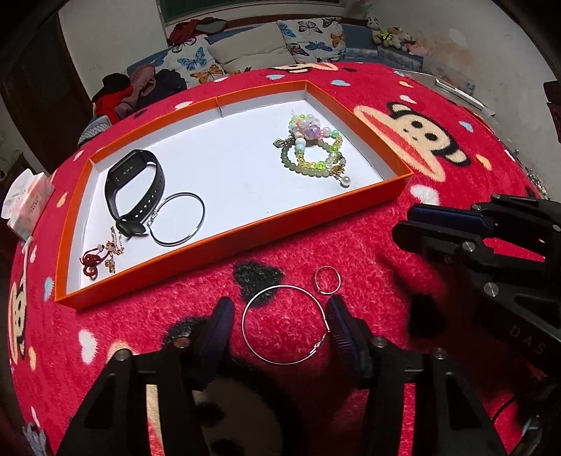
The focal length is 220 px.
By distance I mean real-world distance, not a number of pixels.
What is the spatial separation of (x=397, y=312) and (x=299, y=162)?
0.454 ft

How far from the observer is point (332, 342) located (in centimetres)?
11.1

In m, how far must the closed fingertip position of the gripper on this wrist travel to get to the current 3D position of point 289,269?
0.020

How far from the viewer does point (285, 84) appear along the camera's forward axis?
0.212 m

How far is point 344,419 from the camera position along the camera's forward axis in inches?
3.40

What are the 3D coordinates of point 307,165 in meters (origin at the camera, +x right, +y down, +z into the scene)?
(0.022, -0.066, 0.171)

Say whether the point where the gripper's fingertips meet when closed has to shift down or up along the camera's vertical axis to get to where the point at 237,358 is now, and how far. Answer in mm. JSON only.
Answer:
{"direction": "down", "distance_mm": 30}

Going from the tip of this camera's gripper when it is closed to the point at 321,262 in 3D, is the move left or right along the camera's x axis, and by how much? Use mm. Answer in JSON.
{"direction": "right", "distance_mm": 27}

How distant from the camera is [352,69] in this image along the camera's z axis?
0.315 m

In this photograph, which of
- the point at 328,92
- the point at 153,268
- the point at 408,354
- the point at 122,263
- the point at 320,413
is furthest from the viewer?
the point at 328,92

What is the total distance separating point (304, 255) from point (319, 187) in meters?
0.058

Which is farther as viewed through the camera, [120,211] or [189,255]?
[120,211]

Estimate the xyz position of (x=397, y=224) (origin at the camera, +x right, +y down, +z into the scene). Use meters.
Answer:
(0.067, -0.011, 0.110)

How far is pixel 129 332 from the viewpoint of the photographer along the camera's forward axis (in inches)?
4.52

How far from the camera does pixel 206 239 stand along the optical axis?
112 millimetres

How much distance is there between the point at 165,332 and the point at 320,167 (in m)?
0.169

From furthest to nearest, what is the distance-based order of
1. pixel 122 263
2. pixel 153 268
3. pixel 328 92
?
pixel 328 92, pixel 122 263, pixel 153 268

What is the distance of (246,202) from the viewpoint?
15.9 centimetres

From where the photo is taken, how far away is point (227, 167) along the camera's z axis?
0.583 ft

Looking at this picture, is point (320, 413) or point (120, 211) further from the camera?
point (120, 211)

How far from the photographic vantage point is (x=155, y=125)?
0.194m

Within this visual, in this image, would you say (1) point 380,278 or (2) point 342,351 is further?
(1) point 380,278

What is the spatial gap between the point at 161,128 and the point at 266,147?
5.40 inches

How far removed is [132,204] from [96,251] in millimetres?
58

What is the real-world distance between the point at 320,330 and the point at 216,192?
0.128 m

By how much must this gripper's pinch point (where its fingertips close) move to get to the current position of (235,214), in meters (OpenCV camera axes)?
(-0.033, -0.057, 0.024)

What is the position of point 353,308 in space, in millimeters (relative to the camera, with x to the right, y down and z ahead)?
(44, 39, 120)
